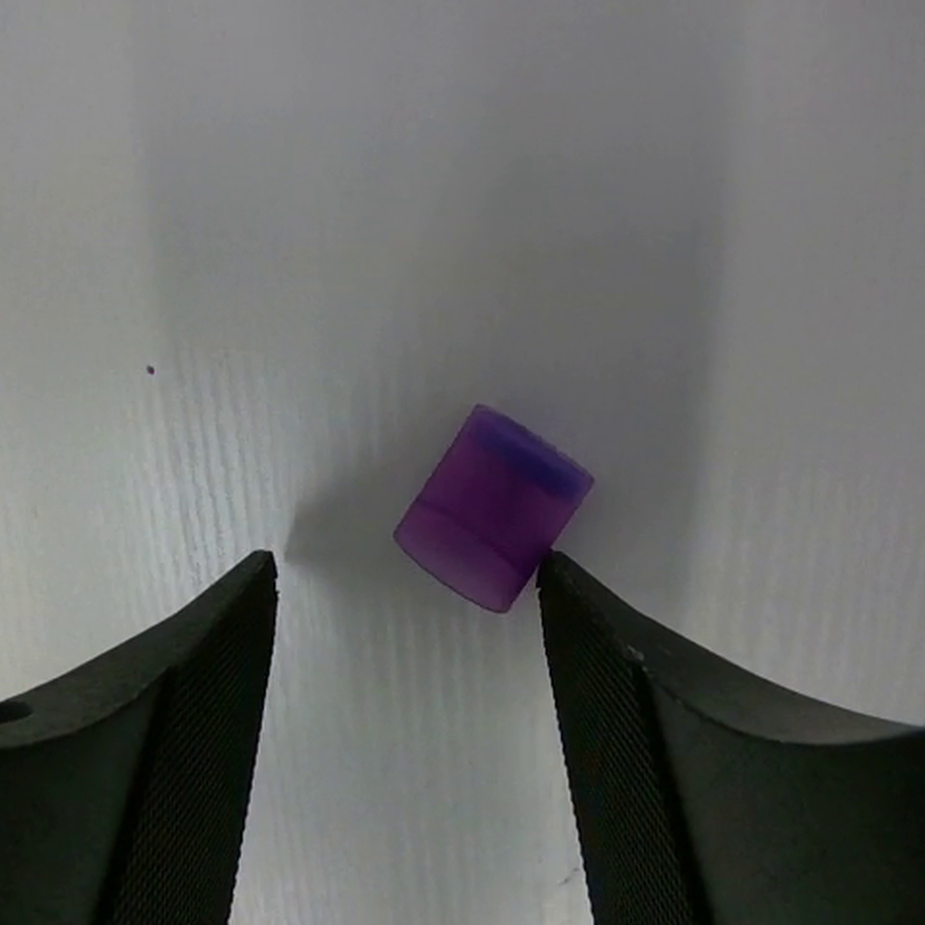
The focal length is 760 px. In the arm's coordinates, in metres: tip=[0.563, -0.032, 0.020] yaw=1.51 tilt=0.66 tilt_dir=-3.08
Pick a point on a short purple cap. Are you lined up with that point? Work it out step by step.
Short purple cap: pixel (502, 496)
Where the gripper would land, going straight down: (409, 554)
Gap right in the image ≈ 0.018 m
Gap up in the image ≈ 0.016 m
Image right, in the arm's axes = (cos(yaw), sin(yaw)) = (cos(1.51), sin(1.51)) = (0.061, 0.998)
Image up, in the arm's axes = (-sin(yaw), cos(yaw)) = (-0.998, 0.061)
Move = gap right · image right + gap up · image up = 0.018 · (0.061, 0.998) + 0.016 · (-0.998, 0.061) = (-0.015, 0.019) m
New position = tip + move = (0.563, -0.032) + (-0.015, 0.019) = (0.548, -0.013) m
Distance to move = √((-0.015)² + 0.019²) = 0.024 m
Lined up (within 0.02 m)? 0.024 ≥ 0.02, so no
